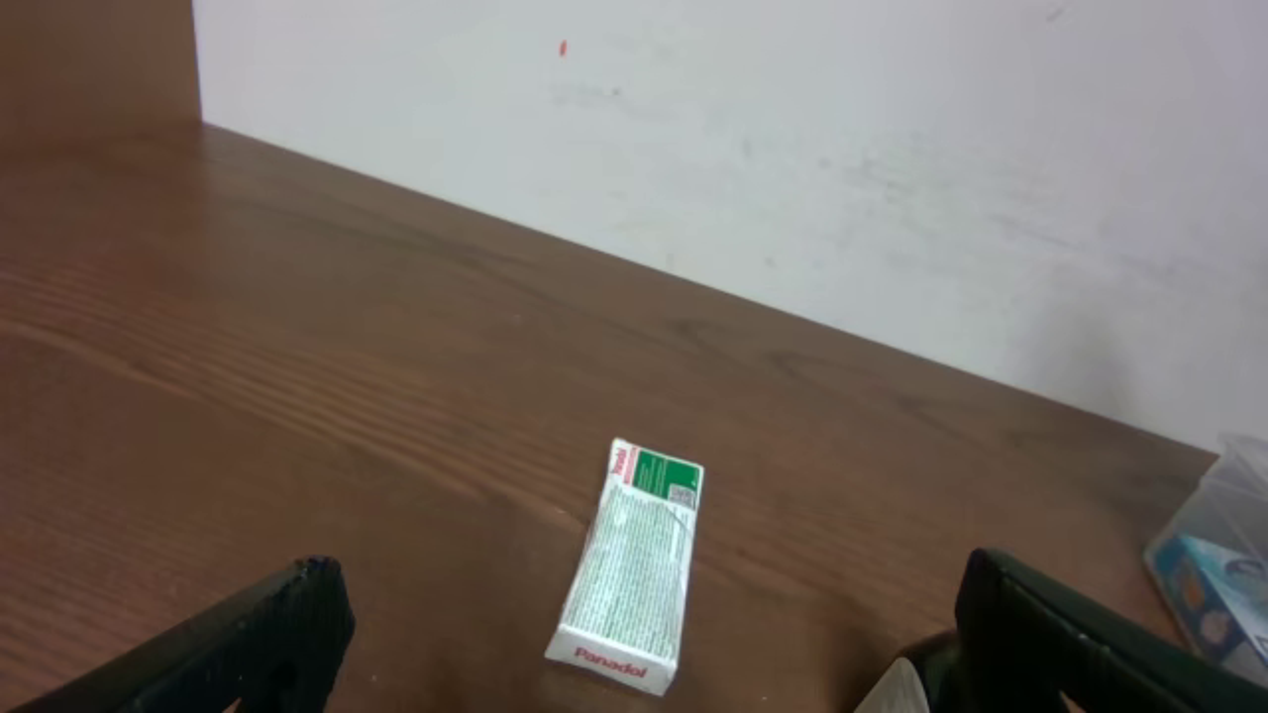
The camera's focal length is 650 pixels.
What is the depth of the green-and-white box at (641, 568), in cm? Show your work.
Real span ≈ 4.7 cm
Opposite edges: (582, 550), (688, 583)
Span in the image = √((688 - 582)² + (583 - 550)²) = 111 px
Distance from the camera = focal length × real span / span in the image = 650 × 4.7 / 111 = 27.5 cm
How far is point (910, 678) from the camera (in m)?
0.22
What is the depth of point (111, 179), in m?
0.50
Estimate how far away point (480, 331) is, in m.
0.45
